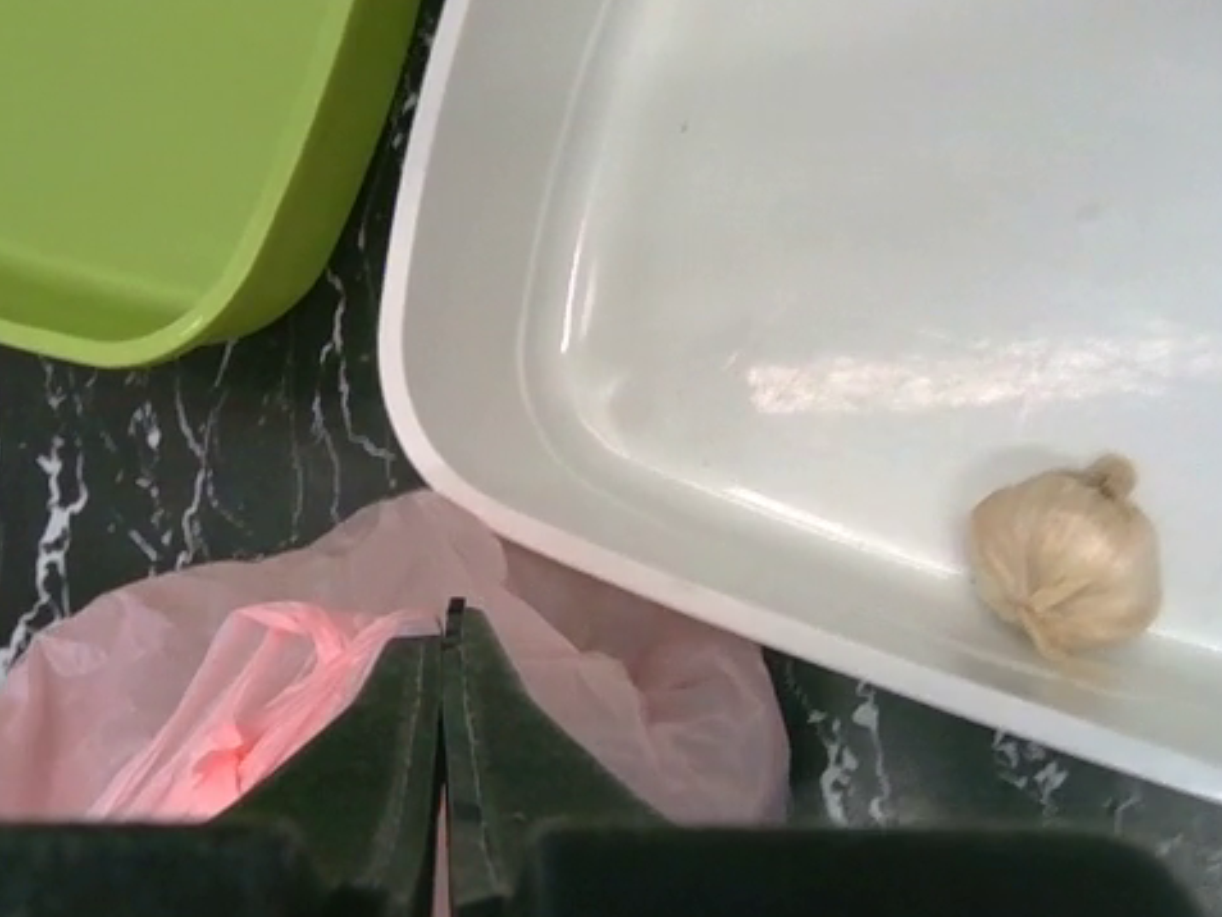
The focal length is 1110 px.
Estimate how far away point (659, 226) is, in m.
0.374
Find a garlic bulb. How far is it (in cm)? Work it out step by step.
Pixel: (1067, 544)
Edges: (1038, 474), (1093, 647)
Apparent size = √((1093 − 1038)² + (647 − 474)²) = 182 px
True size ≈ 4.8 cm
Depth = focal length × true size / apparent size = 1110 × 4.8 / 182 = 29.3 cm
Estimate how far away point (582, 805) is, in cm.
8.2
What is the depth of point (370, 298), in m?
0.423
